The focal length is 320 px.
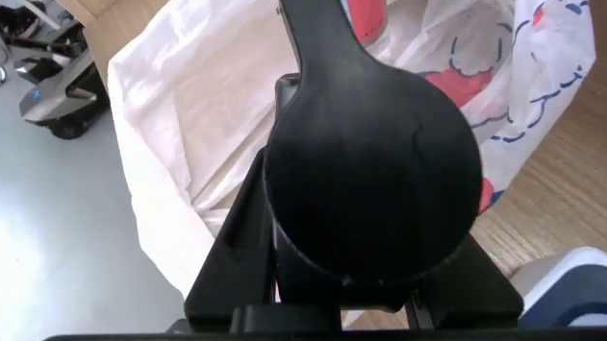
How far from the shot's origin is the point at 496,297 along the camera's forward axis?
0.228 feet

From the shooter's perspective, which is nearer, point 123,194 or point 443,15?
point 443,15

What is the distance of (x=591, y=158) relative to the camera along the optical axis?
7.46 inches

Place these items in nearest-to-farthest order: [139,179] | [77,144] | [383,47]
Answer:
[139,179] < [383,47] < [77,144]

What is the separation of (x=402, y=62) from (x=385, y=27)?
0.043 m

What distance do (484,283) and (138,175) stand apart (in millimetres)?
182

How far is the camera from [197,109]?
10.08 inches

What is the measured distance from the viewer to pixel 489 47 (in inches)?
9.29

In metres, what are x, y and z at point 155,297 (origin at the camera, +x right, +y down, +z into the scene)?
(-0.509, 0.437, 1.071)

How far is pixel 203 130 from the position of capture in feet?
0.846

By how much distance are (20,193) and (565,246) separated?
6.567ft

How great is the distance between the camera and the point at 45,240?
4.295ft

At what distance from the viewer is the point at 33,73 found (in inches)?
56.96

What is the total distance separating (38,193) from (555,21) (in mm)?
1891

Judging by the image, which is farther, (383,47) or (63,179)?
(63,179)

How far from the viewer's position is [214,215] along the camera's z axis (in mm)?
236

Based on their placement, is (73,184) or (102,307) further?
(73,184)

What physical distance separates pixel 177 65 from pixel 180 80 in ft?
0.036

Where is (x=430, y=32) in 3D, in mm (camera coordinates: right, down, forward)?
(104, -114, 256)

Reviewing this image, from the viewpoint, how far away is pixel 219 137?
0.259 meters

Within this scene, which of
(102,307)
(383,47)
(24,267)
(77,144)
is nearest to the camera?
(383,47)

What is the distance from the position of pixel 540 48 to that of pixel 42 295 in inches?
63.80

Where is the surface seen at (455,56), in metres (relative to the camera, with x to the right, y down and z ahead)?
(0.119, -0.090, 0.245)
